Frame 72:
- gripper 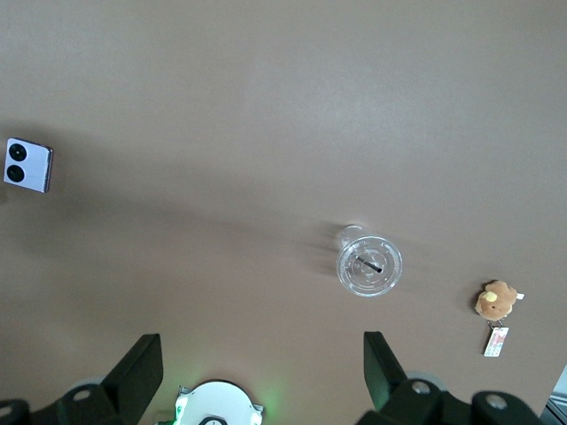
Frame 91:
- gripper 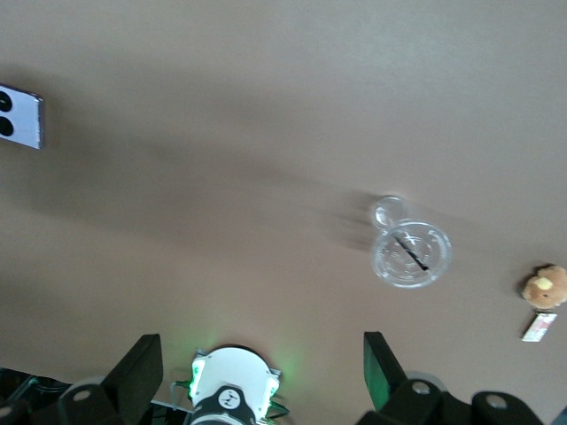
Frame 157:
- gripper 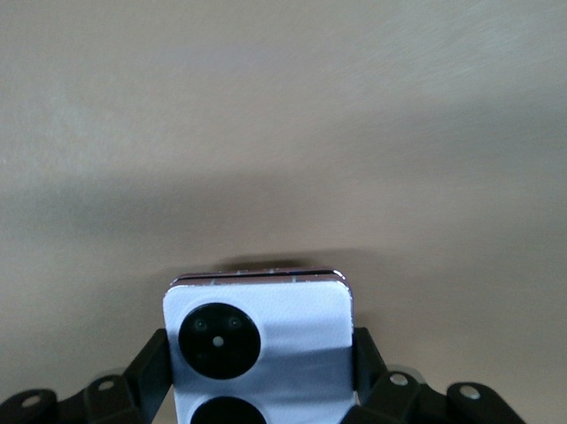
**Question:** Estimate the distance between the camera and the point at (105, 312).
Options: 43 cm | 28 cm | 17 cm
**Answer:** 17 cm

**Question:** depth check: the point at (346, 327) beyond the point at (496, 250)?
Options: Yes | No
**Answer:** No

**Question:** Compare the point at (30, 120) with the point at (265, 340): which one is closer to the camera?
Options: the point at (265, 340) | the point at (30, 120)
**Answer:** the point at (265, 340)

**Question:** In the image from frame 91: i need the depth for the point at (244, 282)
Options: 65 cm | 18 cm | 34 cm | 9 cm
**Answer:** 65 cm

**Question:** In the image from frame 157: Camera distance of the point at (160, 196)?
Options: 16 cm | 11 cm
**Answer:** 16 cm

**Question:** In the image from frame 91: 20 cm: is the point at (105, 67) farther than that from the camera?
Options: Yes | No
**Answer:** Yes

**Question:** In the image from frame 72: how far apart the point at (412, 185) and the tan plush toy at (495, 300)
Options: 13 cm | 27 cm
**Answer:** 27 cm

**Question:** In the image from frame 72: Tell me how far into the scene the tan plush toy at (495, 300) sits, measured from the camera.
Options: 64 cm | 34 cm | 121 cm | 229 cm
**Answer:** 64 cm

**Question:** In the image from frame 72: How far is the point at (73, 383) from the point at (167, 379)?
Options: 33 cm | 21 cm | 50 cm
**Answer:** 21 cm

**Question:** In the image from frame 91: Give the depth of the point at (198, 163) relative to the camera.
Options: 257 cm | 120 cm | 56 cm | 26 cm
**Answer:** 56 cm

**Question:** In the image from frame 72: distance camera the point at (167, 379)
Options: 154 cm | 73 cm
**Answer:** 73 cm

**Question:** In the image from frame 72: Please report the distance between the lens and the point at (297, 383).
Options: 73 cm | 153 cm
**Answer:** 73 cm

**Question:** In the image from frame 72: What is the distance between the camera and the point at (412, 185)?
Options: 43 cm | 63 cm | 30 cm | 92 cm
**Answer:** 63 cm

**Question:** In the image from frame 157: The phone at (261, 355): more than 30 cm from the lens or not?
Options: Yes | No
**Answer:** No

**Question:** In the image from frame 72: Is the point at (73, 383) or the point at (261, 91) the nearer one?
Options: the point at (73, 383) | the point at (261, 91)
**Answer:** the point at (261, 91)

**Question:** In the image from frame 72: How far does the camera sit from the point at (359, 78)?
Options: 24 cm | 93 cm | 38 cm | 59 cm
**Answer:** 59 cm

